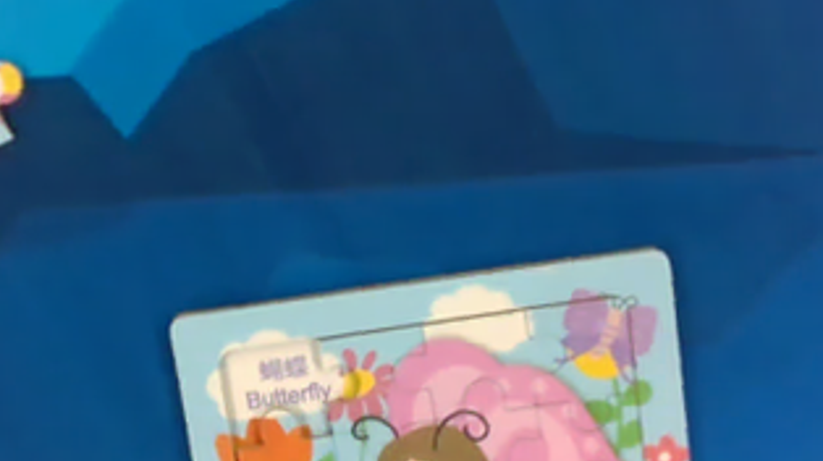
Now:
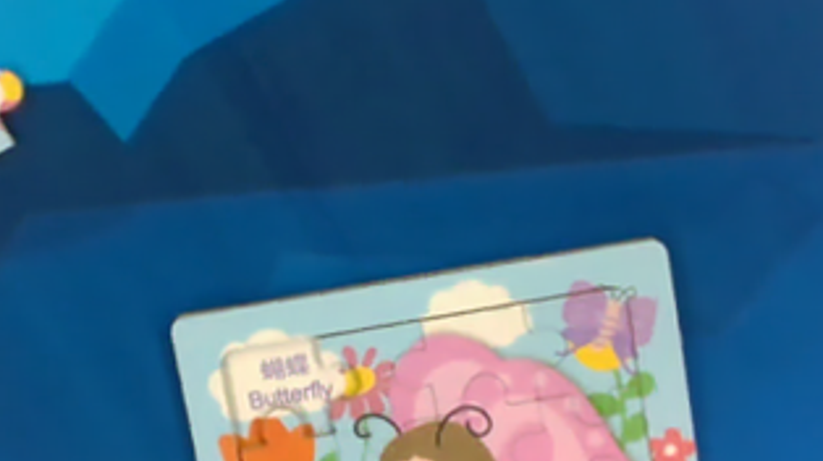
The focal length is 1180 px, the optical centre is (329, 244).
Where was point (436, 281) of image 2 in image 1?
[439, 286]
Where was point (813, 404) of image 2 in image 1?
[805, 414]
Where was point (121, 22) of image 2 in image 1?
[126, 16]
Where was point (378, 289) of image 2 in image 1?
[380, 293]
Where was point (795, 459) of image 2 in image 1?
out of view
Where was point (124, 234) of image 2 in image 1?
[123, 232]
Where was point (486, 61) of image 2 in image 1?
[495, 67]
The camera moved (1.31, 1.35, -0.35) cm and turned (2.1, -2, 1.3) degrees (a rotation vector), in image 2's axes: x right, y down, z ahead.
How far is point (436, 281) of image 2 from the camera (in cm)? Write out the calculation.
In image 1: (439, 286)
Lens distortion: small
Corrected for the turn = (439, 286) rotated by (-2.1, 2, -1.3) degrees = (482, 327)
Shift in x = 482 - 436 = 46 px
Pixels from centre = 482 - 329 = 153 px
Depth = (focal length * move right - pixels from centre * move ahead) / shift = (1180 * 1.31 - 153 * (-0.35)) / 46 = (1545.8 - (-53.55)) / 46 = 1599.35 / 46 = 34.8 cm
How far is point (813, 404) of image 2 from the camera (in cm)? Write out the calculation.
In image 1: (805, 414)
Lens distortion: small
Corrected for the turn = (805, 414) rotated by (-2.1, 2, -1.3) degrees = (861, 450)
Shift in x = 861 - 813 = 48 px
Pixels from centre = 861 - 329 = 532 px
Depth = (focal length * move right - pixels from centre * move ahead) / shift = (1180 * 1.31 - 532 * (-0.35)) / 48 = (1545.8 - (-186.2)) / 48 = 1732 / 48 = 36.1 cm
